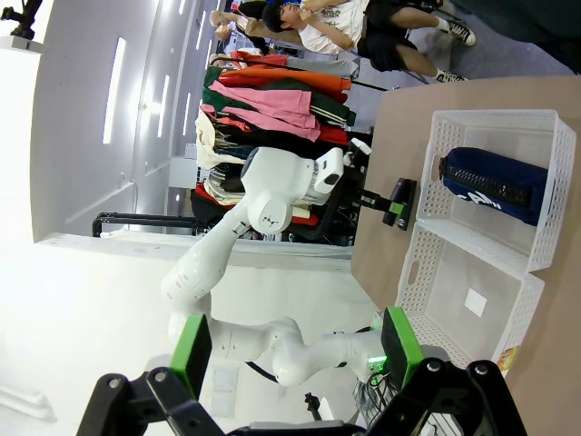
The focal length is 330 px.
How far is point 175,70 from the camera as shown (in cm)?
513.6

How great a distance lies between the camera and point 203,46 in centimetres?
607.5

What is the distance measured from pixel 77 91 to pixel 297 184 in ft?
8.49

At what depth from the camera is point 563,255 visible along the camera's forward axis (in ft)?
1.10

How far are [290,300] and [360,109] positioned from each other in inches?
81.16

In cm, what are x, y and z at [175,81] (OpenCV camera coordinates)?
(-206.0, -253.4, 521.8)

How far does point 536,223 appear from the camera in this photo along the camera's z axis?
14.20 inches

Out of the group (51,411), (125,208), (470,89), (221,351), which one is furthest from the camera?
(125,208)

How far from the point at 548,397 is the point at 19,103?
8.907ft

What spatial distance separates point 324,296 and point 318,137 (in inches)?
40.09

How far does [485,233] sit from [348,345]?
24.31 inches

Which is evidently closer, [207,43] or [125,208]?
[125,208]

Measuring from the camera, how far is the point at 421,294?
2.108 ft

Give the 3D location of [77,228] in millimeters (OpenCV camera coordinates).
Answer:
(-1900, 38, 2492)

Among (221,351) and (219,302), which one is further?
(219,302)

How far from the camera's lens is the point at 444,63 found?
185.0cm

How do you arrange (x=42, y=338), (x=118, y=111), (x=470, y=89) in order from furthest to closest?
(x=118, y=111)
(x=42, y=338)
(x=470, y=89)

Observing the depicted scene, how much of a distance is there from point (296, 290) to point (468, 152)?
1719 mm

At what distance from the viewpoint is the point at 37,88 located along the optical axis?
1.61m

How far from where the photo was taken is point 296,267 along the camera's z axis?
207.6 centimetres

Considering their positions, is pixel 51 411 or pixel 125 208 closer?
pixel 51 411

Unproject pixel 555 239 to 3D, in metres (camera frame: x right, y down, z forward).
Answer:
(0.356, 0.021, 0.342)

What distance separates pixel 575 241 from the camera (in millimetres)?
317
